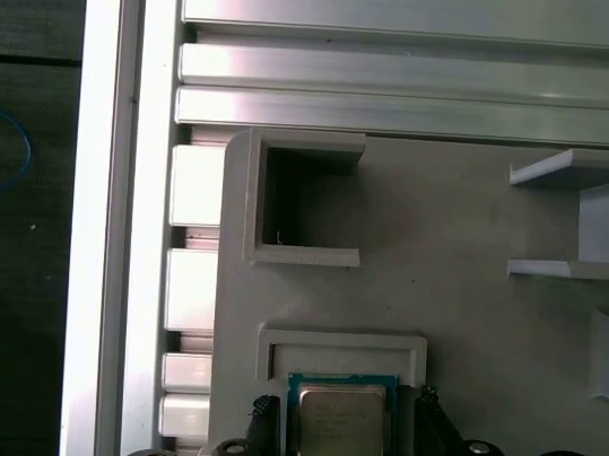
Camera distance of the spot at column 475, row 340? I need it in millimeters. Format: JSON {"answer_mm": 164}
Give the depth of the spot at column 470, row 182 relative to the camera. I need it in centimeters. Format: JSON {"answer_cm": 16.7}
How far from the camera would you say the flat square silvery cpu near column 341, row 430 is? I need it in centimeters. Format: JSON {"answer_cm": 14.9}
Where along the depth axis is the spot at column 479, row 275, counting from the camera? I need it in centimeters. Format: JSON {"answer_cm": 16.5}
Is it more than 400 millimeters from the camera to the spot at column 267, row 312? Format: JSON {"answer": false}
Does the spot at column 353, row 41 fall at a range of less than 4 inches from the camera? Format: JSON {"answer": false}
